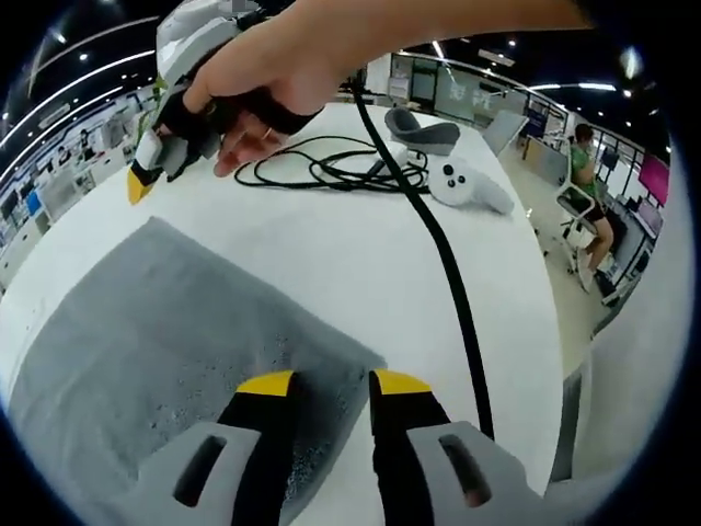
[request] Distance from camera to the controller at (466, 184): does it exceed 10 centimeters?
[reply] yep
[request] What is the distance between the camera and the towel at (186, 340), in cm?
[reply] 13.5 centimeters
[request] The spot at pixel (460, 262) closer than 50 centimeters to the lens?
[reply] yep
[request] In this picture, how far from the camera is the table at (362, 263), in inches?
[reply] 7.7 inches
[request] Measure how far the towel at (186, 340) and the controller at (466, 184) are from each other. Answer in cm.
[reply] 33.6 centimeters
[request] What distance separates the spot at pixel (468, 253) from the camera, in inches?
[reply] 8.4 inches
